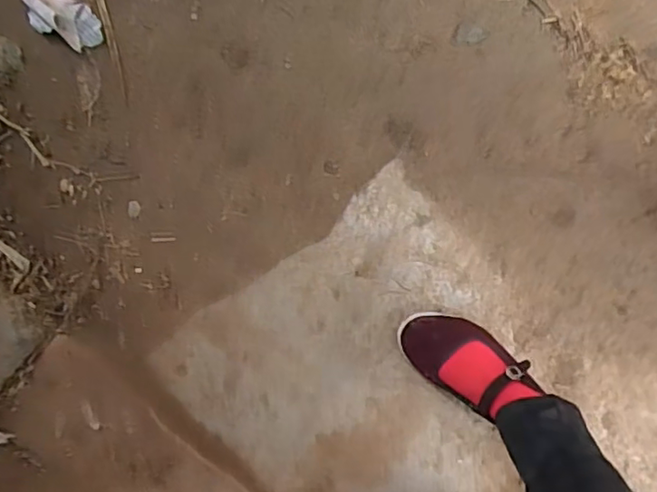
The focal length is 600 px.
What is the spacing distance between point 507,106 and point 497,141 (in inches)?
1.85

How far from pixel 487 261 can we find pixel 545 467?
275 millimetres

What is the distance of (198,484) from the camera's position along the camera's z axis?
829 millimetres

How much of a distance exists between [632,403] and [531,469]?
0.234 meters

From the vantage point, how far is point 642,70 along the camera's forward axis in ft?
2.568

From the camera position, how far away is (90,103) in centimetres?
82.6

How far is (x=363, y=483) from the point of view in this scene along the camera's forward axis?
2.726 feet

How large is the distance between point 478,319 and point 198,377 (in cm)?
39.1

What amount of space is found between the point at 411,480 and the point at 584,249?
38.9 centimetres

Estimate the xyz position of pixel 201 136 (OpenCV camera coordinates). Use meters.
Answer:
(-0.172, -0.149, 0.816)

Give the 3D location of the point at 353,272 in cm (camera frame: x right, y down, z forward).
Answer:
(3.4, 3.6, 81.8)

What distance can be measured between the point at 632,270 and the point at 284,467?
0.539 metres

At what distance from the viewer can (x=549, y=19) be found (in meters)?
0.779

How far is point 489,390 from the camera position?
0.739 metres

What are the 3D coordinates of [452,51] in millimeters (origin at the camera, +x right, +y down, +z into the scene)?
(161, -253, 790)

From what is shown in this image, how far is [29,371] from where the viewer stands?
0.838 metres

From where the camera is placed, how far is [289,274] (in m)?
0.828

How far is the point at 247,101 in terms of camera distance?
811mm
